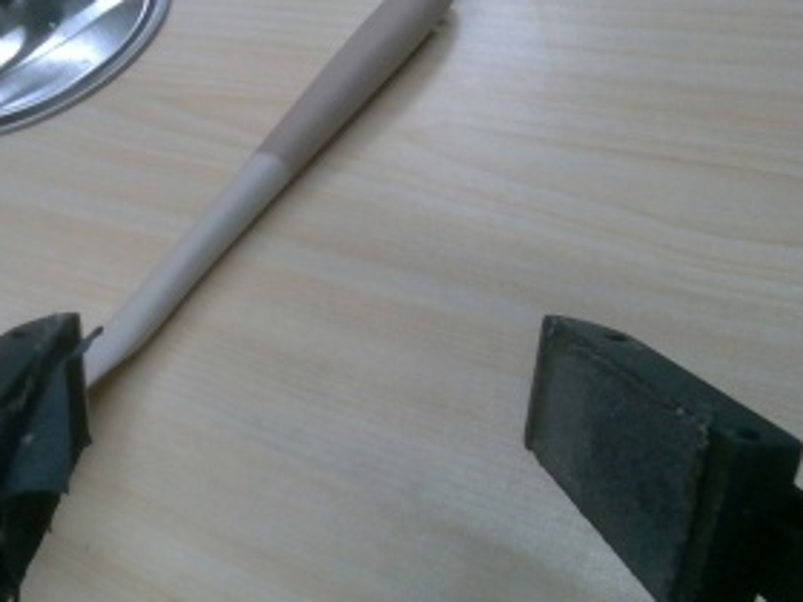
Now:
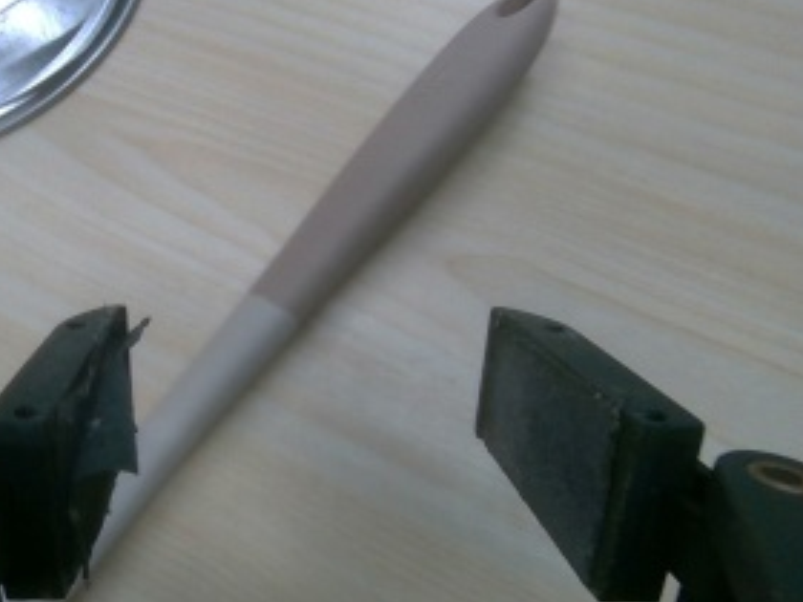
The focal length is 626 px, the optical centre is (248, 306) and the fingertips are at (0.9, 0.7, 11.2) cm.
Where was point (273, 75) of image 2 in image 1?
[265, 47]
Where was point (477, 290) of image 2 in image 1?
[431, 147]
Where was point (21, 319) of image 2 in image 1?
[78, 215]
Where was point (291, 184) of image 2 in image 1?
[281, 106]
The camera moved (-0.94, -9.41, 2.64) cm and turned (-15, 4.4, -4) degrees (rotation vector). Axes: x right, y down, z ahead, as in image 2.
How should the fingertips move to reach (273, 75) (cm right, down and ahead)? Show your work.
Match in image 1: (265, 47)
Lens distortion: small
Corrected for the turn = (265, 47) rotated by (15, -4.4, 4) degrees = (243, -173)
Parallax in y = -173 - 75 = -248 px
Pixels from centre = -173 - 306 = -479 px
Depth = (focal length * move down - pixels from centre * move ahead) / parallax = (626 * (-9.41) - (-479) * 2.64) / (-248) = (-5890.66 - (-1264.56)) / (-248) = -4626.1 / (-248) = 18.7 cm
Right of the camera = (x - centre x) * depth / focal length = (273 - 248) * 18.7 / 626 = 0.7 cm
Down from the camera = (y - centre y) * depth / focal length = (75 - 306) * 18.7 / 626 = -6.9 cm
From the fingertips = (right, down, depth) - fingertips = (0.7, -6.9, 18.7) - (0.9, 0.7, 11.2) = (-0.2, -7.6, 7.5) cm
Would the fingertips close on that exact spot? no
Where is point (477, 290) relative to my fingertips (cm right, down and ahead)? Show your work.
Match in image 1: (431, 147)
Lens distortion: small
Corrected for the turn = (431, 147) rotated by (15, -4.4, 4) degrees = (414, -25)
Parallax in y = -25 - 290 = -315 px
Pixels from centre = -25 - 306 = -331 px
Depth = (focal length * move down - pixels from centre * move ahead) / parallax = (626 * (-9.41) - (-331) * 2.64) / (-315) = (-5890.66 - (-873.84)) / (-315) = -5016.82 / (-315) = 15.9 cm
Right of the camera = (x - centre x) * depth / focal length = (477 - 248) * 15.9 / 626 = 5.8 cm
Down from the camera = (y - centre y) * depth / focal length = (290 - 306) * 15.9 / 626 = -0.4 cm
From the fingertips = (right, down, depth) - fingertips = (5.8, -0.4, 15.9) - (0.9, 0.7, 11.2) = (4.9, -1.1, 4.7) cm
Would the fingertips close on that exact spot? no
